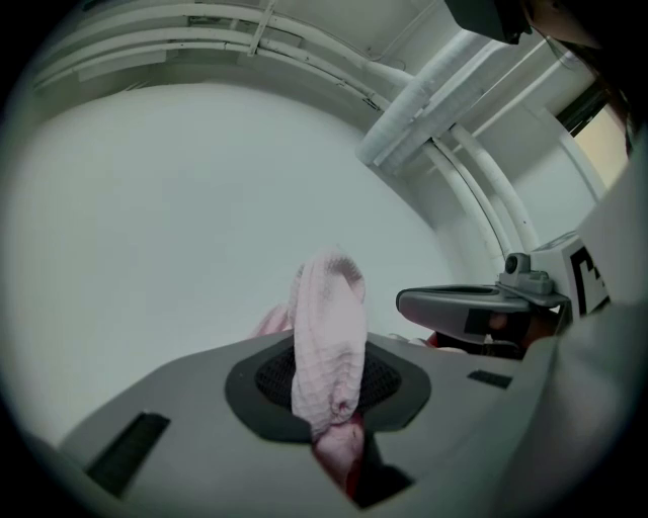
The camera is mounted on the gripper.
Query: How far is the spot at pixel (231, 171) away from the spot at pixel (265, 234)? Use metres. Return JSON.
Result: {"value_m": 0.230}
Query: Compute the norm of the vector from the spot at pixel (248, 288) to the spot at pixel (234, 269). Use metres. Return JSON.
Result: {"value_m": 0.050}
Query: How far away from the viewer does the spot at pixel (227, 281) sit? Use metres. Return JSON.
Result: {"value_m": 0.271}
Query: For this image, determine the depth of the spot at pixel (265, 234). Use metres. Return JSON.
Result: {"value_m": 0.349}
